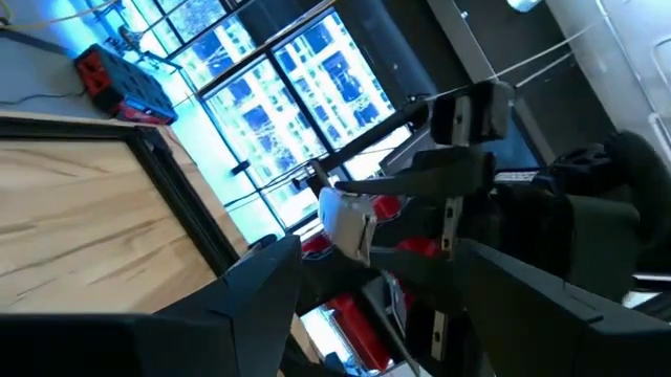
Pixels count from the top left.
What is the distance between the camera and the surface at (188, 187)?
62.8 cm
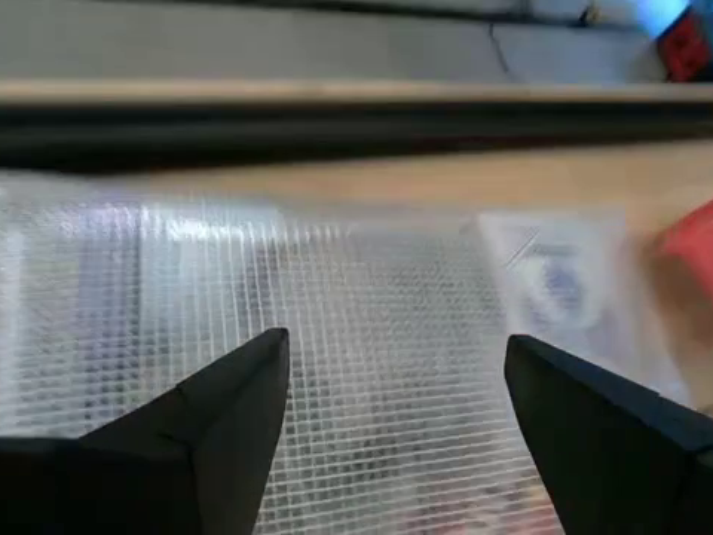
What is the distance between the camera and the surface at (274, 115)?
19.0 cm
